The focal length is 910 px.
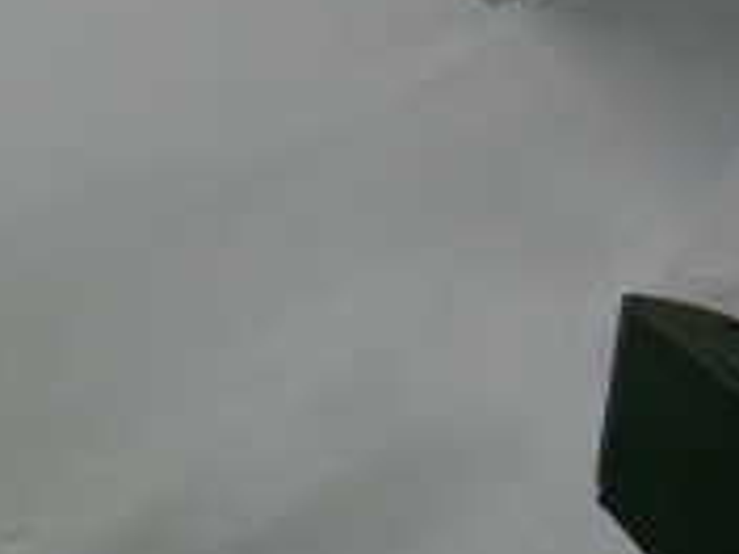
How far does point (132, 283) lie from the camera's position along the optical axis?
0.156 meters

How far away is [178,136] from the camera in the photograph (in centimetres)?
17.8

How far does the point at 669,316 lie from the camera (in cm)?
9.9

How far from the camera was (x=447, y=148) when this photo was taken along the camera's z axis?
0.625 ft

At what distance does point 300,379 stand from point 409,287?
29 mm

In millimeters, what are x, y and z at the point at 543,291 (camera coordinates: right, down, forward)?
(31, 3, 174)

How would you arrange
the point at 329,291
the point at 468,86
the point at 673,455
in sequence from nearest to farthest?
the point at 673,455 < the point at 329,291 < the point at 468,86

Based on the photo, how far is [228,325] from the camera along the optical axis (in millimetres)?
156

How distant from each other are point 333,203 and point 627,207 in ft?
0.192

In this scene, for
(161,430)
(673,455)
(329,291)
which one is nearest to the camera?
(673,455)

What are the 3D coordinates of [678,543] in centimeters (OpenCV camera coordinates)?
(2.9, 2.5, 9.3)

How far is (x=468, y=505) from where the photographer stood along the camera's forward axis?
14.6cm

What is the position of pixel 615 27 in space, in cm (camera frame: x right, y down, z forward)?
(5.5, -5.8, 22.5)

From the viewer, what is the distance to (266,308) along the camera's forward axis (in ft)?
0.522

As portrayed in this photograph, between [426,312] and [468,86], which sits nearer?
[426,312]

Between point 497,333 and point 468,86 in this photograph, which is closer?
point 497,333

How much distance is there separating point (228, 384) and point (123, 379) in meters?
0.017

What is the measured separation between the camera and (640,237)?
18.7cm

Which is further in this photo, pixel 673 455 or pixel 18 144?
pixel 18 144

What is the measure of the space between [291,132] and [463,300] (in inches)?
1.93

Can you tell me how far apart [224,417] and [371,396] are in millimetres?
25

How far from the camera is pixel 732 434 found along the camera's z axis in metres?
0.086

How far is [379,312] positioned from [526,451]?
3.3cm
